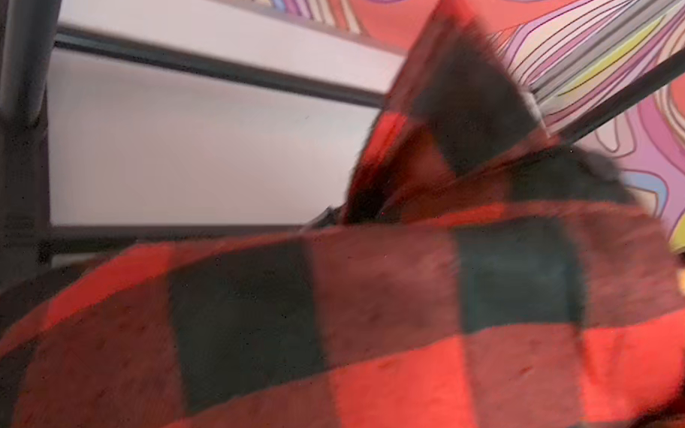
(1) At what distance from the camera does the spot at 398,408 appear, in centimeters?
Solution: Close to 13.6 centimeters.
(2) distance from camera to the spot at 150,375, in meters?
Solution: It's about 0.130 meters away.
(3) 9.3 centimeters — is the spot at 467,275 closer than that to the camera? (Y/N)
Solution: N
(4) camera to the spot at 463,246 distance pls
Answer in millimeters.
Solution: 141 millimeters, roughly.
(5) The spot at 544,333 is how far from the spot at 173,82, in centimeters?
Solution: Estimated: 40.9 centimeters.
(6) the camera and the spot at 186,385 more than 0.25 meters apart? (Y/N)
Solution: N
